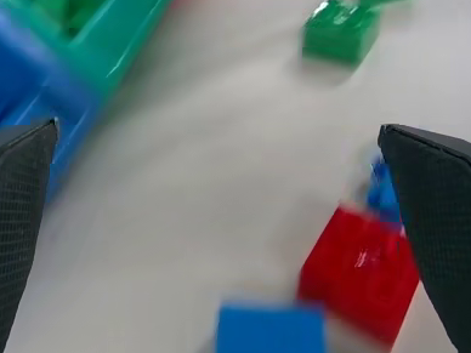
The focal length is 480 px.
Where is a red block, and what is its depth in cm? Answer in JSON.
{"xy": [359, 272], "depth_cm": 15.2}
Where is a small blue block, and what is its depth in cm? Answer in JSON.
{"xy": [267, 347], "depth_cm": 14.2}
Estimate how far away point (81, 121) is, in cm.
21.0
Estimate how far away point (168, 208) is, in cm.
20.1
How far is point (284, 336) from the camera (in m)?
0.14
